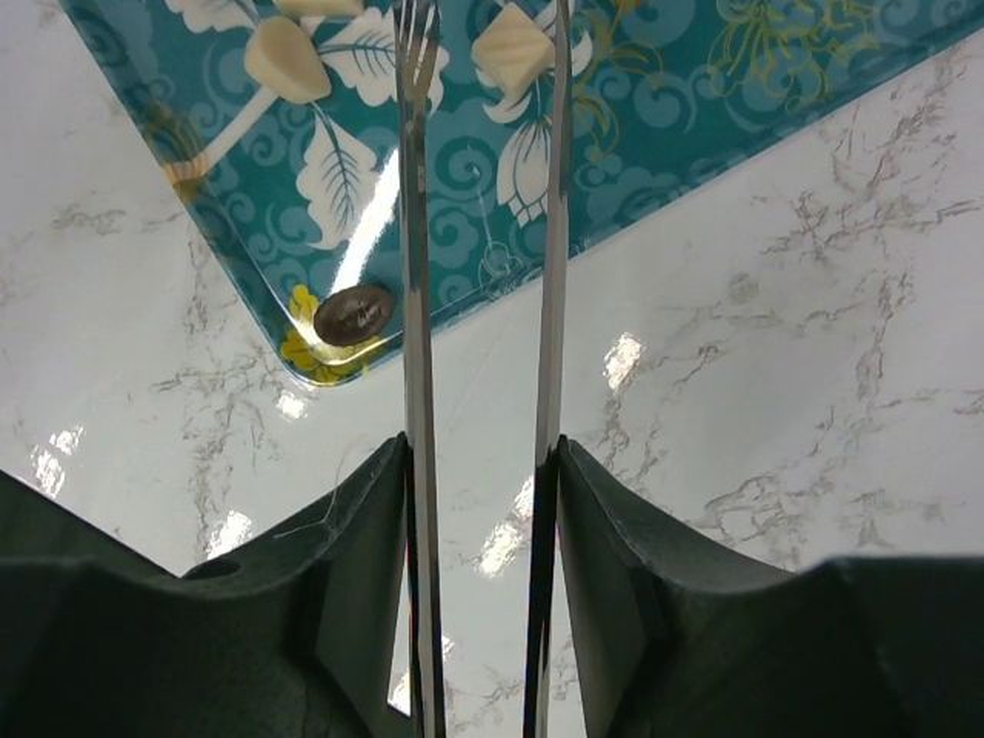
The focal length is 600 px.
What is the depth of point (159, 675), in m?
0.042
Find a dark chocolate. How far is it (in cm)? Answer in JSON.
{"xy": [355, 315], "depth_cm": 25.9}
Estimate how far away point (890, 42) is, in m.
0.229
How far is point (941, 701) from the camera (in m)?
0.030
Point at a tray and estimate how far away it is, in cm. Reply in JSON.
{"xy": [463, 171], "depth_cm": 25.8}
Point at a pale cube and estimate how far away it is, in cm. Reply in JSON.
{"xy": [511, 51], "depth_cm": 23.3}
